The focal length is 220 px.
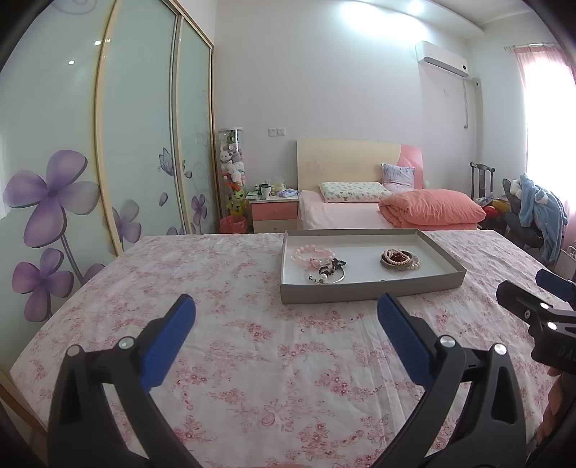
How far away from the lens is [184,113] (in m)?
1.414

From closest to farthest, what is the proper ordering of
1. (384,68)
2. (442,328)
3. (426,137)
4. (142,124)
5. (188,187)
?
(442,328)
(142,124)
(188,187)
(384,68)
(426,137)

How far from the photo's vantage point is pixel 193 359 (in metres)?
0.211

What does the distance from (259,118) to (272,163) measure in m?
0.511

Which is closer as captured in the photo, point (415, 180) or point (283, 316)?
point (283, 316)

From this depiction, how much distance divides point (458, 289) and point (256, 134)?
224.9cm

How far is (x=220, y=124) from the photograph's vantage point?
207.4cm

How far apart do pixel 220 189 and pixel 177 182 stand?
0.903 meters

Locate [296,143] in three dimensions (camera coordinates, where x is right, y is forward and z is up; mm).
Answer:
(94, 2133, 932)

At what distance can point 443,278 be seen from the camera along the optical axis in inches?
11.30

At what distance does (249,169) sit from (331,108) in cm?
109.0

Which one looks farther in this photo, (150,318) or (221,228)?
(221,228)

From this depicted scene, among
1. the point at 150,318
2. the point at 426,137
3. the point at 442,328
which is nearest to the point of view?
the point at 442,328

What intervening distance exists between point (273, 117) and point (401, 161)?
1473 millimetres

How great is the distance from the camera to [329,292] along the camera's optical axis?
0.976 feet

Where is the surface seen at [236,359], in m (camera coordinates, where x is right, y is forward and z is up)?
(-0.057, 0.217, -0.140)

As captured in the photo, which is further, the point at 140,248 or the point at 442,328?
the point at 140,248

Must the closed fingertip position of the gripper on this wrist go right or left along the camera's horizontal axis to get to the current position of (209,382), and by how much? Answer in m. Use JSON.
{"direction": "left", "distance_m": 0.081}

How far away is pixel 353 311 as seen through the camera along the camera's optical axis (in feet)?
0.939

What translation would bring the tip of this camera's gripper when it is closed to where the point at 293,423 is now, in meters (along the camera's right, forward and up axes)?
(0.006, 0.014, -0.135)

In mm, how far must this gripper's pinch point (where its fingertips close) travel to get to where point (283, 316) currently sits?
173

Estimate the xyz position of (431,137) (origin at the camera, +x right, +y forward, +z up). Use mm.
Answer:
(1751, 2087, 1184)

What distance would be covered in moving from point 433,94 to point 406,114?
57.8cm

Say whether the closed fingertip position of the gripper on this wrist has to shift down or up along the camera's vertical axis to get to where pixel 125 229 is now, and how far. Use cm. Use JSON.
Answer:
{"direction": "up", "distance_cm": 6.4}

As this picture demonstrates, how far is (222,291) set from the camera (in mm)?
339

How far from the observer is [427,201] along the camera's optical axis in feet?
3.878

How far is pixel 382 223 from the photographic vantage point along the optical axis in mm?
1451
